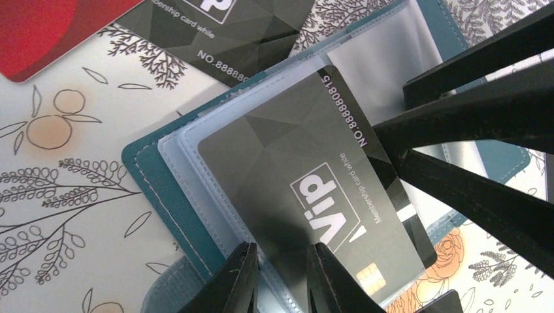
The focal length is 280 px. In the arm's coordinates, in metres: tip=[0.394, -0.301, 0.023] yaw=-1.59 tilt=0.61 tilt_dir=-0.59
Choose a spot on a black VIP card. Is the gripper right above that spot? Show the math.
Black VIP card: pixel (231, 36)
Where the gripper would land: (283, 257)
Gap right in the image ≈ -0.016 m
Gap up in the image ≈ 0.081 m
Image right, in the arm's axes = (cos(yaw), sin(yaw)) = (cos(-1.59), sin(-1.59)) = (-0.019, -1.000)
Image up, in the arm's axes = (-sin(yaw), cos(yaw)) = (1.000, -0.019)
Move = gap right · image right + gap up · image up = -0.016 · (-0.019, -1.000) + 0.081 · (1.000, -0.019) = (0.081, 0.014) m
Goal = tip + move = (0.394, -0.301) + (0.081, 0.014) = (0.475, -0.287) m
Distance to move = √(0.081² + 0.014²) = 0.082 m
Lined up (within 0.02 m)? 0.082 ≥ 0.02, so no
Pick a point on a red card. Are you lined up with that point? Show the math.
Red card: pixel (47, 25)
Where the gripper would land: (283, 257)
Gap right in the image ≈ -0.072 m
Gap up in the image ≈ 0.076 m
Image right, in the arm's axes = (cos(yaw), sin(yaw)) = (cos(-1.59), sin(-1.59)) = (-0.019, -1.000)
Image up, in the arm's axes = (-sin(yaw), cos(yaw)) = (1.000, -0.019)
Move = gap right · image right + gap up · image up = -0.072 · (-0.019, -1.000) + 0.076 · (1.000, -0.019) = (0.077, 0.071) m
Goal = tip + move = (0.394, -0.301) + (0.077, 0.071) = (0.471, -0.230) m
Distance to move = √(0.077² + 0.071²) = 0.105 m
Lined up (within 0.02 m)? 0.105 ≥ 0.02, so no
